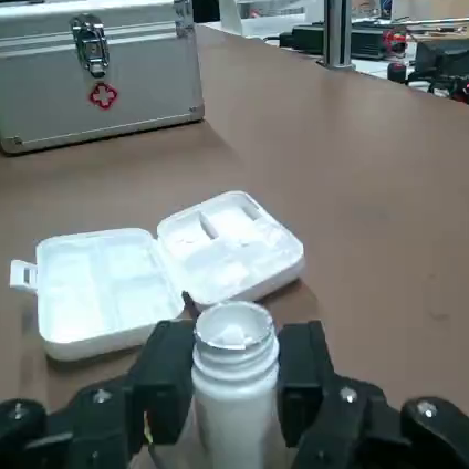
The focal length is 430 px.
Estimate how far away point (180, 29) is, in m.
0.514
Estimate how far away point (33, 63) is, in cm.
46.6
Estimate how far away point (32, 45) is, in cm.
45.8
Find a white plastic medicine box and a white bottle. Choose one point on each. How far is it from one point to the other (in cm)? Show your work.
White plastic medicine box: at (104, 285), depth ≈ 25.9 cm
White bottle: at (235, 370), depth ≈ 12.0 cm
Gap in the image plane ≈ 9.0 cm
Depth gap = 25.9 - 12.0 = 13.9 cm
Distance = √(gap in the image plane² + depth gap²) = √(9.0² + 13.9²) = 16.6 cm
